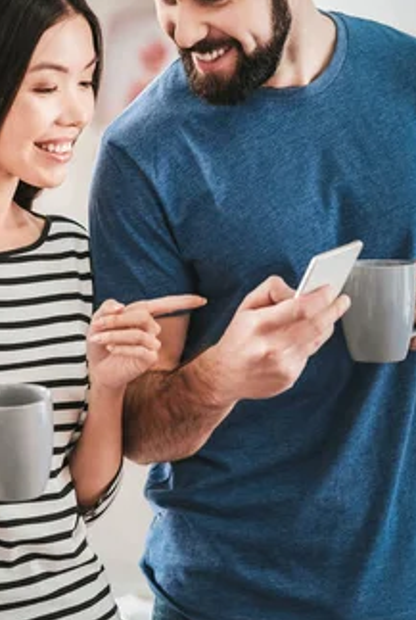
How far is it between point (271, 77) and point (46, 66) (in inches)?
11.4

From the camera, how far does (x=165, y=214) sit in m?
1.97

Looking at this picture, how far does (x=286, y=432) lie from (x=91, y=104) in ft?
1.36

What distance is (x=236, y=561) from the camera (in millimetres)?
1958

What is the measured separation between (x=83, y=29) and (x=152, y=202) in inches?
8.4

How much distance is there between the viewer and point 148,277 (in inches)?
76.3

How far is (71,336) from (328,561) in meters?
0.39

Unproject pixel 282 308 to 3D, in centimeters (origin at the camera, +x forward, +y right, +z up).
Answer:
(172, 7, 0)

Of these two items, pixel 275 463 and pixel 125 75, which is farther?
pixel 125 75

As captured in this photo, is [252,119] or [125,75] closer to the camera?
[252,119]

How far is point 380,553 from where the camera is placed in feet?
6.44

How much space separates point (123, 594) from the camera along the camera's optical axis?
2680 mm

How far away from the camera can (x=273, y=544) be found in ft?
6.43

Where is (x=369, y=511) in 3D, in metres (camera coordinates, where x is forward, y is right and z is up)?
(1.97, 0.18, -0.22)

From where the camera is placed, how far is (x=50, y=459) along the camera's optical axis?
1684 mm

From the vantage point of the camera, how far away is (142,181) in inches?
77.7

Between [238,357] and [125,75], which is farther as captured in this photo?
[125,75]

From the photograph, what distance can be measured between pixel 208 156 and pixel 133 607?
73 cm

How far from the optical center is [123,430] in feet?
6.31

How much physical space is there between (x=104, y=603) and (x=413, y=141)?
62cm

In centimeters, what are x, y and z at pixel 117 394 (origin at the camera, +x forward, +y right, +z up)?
(182, -9, -9)
